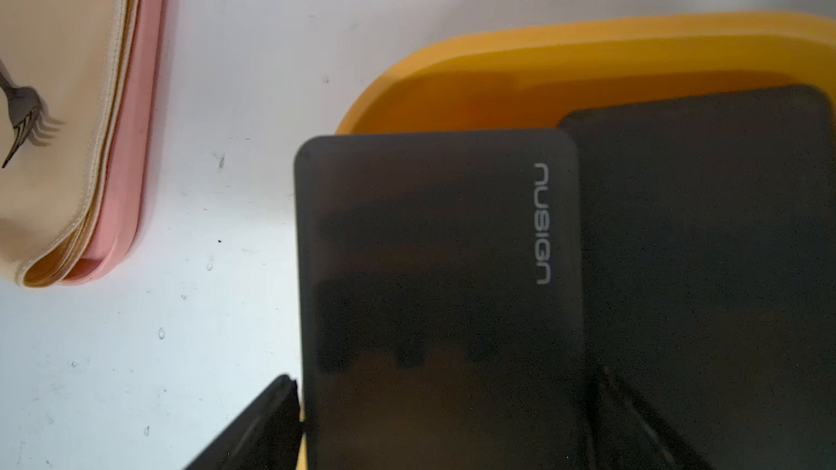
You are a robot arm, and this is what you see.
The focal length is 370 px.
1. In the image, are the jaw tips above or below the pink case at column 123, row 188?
below
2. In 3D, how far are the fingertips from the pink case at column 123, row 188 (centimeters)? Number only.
20.4
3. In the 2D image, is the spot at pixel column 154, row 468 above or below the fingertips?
below
